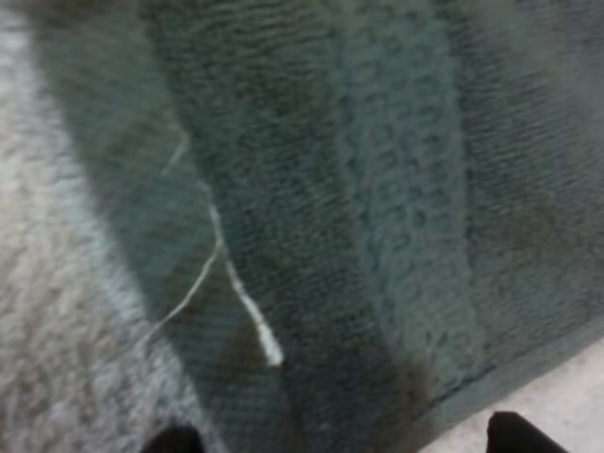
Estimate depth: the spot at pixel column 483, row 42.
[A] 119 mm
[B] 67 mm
A
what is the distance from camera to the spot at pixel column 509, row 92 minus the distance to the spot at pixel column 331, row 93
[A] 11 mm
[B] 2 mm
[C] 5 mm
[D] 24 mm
D
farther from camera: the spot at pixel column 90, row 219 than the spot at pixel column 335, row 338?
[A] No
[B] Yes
A
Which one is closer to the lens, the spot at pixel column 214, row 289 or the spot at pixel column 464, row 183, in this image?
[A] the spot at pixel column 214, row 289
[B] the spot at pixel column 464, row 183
A
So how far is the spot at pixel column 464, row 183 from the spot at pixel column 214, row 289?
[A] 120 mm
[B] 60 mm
B
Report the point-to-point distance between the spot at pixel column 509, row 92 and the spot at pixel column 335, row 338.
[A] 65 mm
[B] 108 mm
A
